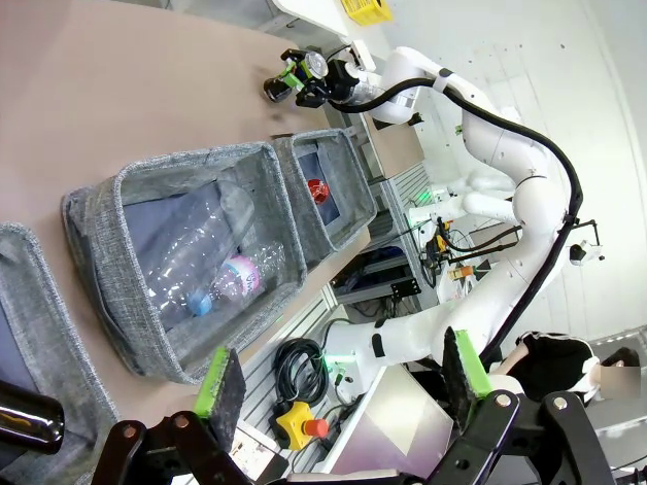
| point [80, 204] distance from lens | 32.1 centimetres. |
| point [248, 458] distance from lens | 53.3 centimetres. |
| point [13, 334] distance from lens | 25.3 centimetres. |
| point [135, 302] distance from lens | 30.2 centimetres. |
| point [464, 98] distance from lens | 62.8 centimetres. |
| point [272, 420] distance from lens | 70.2 centimetres. |
